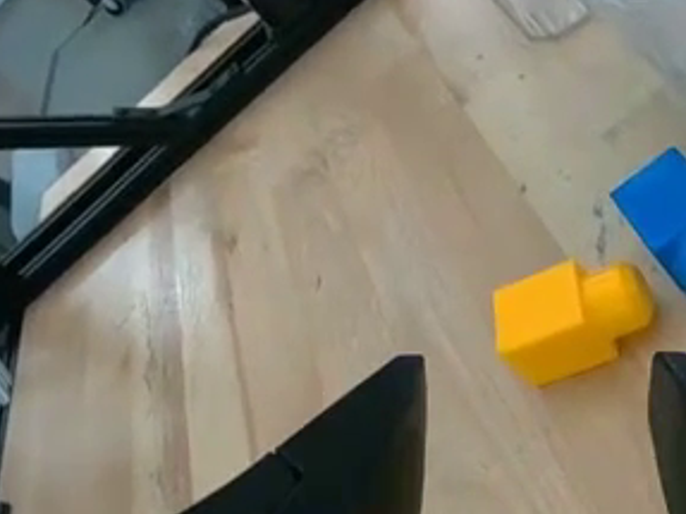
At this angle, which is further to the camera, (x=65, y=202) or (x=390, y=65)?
(x=65, y=202)

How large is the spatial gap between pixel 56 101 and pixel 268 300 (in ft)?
12.438

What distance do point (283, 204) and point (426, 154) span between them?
12.0cm

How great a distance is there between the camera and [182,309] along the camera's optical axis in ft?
1.760

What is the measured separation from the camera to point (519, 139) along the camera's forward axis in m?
0.396

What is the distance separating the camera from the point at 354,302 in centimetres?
41.8

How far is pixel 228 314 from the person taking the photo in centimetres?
49.8

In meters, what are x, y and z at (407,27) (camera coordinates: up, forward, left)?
(0.162, 0.542, -0.046)

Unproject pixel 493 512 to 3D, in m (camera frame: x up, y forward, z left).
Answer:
(-0.098, 0.291, -0.058)

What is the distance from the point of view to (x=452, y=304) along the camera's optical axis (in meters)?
0.365

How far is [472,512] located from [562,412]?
53 millimetres

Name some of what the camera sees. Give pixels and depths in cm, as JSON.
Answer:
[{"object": "loose blue brick", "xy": [677, 223], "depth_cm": 26.3}]

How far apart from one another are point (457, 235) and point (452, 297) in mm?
37

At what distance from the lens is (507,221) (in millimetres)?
369

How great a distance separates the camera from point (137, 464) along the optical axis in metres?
0.474

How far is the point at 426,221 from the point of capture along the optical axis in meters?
0.412

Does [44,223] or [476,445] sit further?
[44,223]

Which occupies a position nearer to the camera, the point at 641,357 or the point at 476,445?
the point at 641,357
